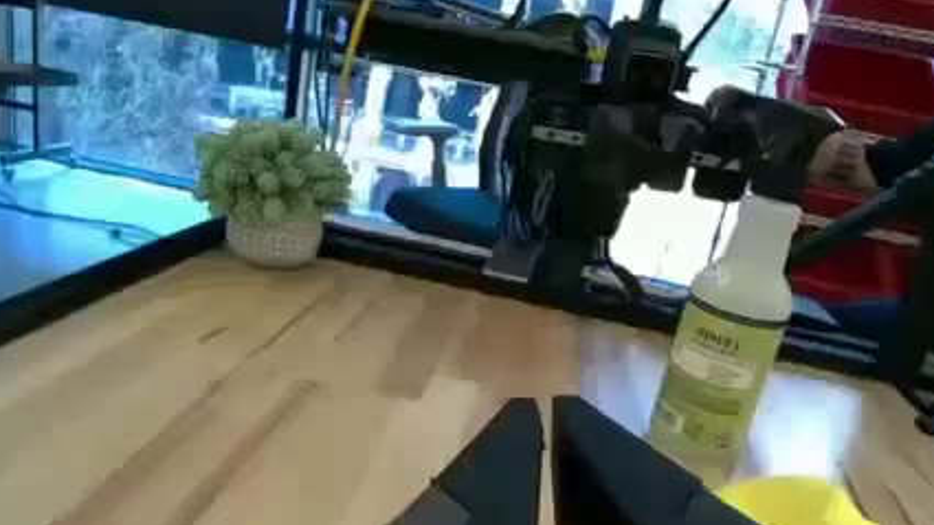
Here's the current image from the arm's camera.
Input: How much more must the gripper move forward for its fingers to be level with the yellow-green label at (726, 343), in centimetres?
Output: 33.2 cm
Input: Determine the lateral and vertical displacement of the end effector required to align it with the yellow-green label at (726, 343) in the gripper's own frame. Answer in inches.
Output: Right by 5.8 in, down by 4.9 in
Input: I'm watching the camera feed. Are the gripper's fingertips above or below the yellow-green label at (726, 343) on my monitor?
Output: Below
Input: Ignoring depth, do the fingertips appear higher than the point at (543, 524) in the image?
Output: Yes
